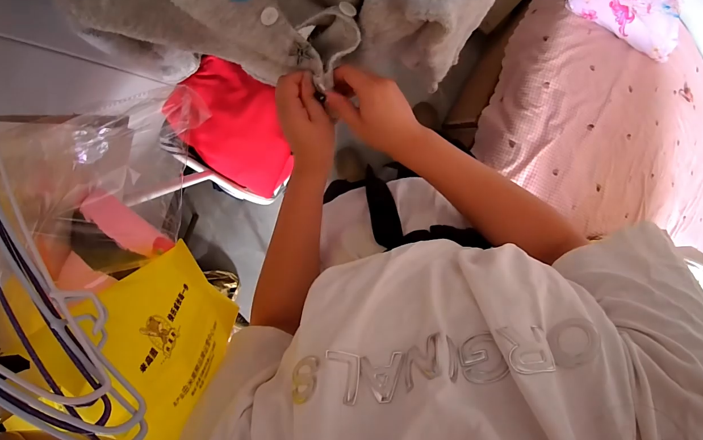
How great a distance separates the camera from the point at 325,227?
0.446 metres

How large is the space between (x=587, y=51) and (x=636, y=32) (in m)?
0.199

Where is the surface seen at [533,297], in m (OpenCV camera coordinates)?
(0.109, 0.049, 0.188)

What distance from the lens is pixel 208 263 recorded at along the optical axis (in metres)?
1.263

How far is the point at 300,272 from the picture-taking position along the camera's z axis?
38.3cm

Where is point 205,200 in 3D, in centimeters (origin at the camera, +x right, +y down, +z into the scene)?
(-55.4, -6.6, 123.9)

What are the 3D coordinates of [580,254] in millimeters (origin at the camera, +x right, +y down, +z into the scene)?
(201, 35, 259)

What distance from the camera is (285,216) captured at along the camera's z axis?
1.257 feet

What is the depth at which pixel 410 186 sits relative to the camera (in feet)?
1.446

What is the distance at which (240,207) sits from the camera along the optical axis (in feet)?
4.214

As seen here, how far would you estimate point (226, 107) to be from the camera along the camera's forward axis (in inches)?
29.43

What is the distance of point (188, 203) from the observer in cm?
121.2

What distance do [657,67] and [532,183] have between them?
25.05 inches

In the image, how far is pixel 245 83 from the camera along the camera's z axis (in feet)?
2.586
